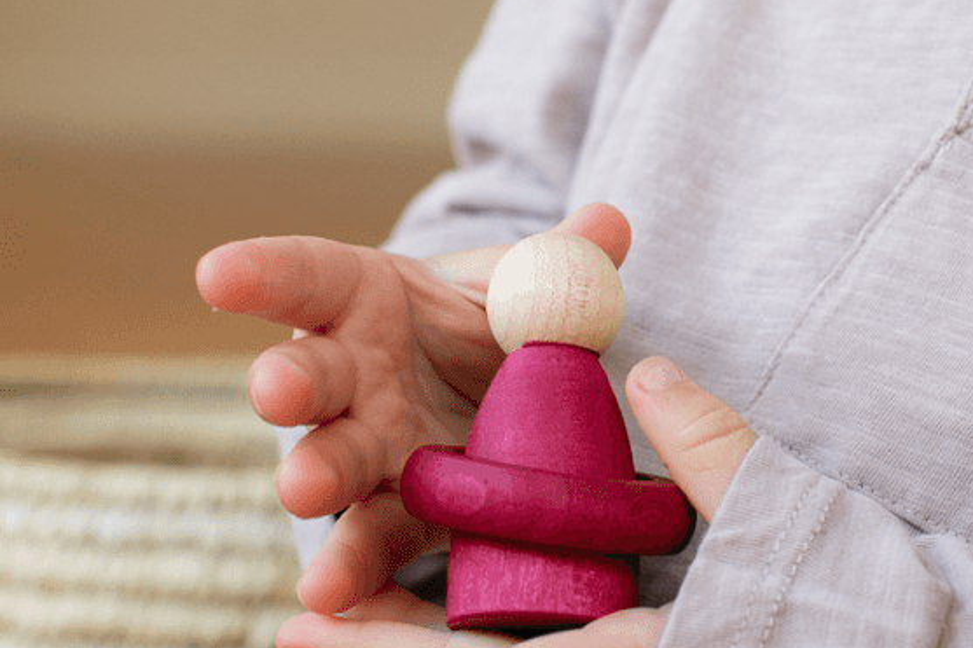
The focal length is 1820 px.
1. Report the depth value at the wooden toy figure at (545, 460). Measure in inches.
11.7
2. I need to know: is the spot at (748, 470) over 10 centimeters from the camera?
Yes.
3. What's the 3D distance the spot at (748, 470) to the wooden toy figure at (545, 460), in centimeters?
3.3
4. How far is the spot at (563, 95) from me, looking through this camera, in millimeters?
433
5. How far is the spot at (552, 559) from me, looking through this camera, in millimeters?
292
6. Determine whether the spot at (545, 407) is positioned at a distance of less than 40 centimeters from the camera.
Yes.
